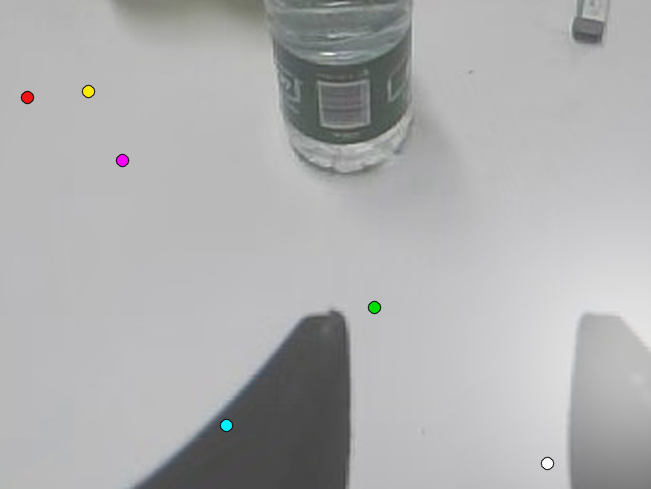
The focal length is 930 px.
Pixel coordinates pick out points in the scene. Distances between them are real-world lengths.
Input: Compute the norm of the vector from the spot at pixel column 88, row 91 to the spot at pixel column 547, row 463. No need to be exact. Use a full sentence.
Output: The vector from the spot at pixel column 88, row 91 to the spot at pixel column 547, row 463 has a length of 0.27 m.
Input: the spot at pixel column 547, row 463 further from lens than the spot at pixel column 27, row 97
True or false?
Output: False.
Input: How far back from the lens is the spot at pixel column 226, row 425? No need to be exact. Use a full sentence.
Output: The distance between the camera and the spot at pixel column 226, row 425 comes out to 0.09 m.
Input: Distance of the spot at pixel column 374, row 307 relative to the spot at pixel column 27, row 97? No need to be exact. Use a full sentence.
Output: The vector from the spot at pixel column 27, row 97 to the spot at pixel column 374, row 307 has a length of 0.20 m.
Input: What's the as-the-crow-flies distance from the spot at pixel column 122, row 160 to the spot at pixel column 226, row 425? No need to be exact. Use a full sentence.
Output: Taking depth into account, the spot at pixel column 122, row 160 and the spot at pixel column 226, row 425 are 0.36 m apart.
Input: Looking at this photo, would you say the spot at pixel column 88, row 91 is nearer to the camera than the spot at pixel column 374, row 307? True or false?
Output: False.
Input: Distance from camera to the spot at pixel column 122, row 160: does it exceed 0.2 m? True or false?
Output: True.
